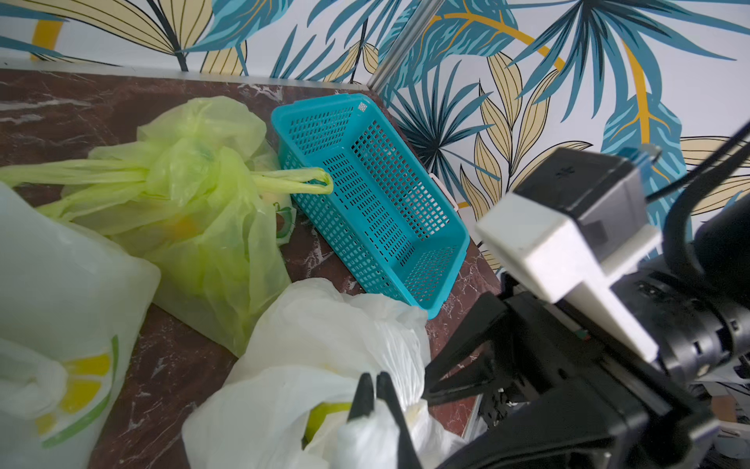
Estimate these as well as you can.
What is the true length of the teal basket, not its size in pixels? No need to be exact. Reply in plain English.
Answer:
The span of the teal basket along its longest direction is 36 cm.
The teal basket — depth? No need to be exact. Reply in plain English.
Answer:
Seen from the camera, the teal basket lies at a depth of 56 cm.
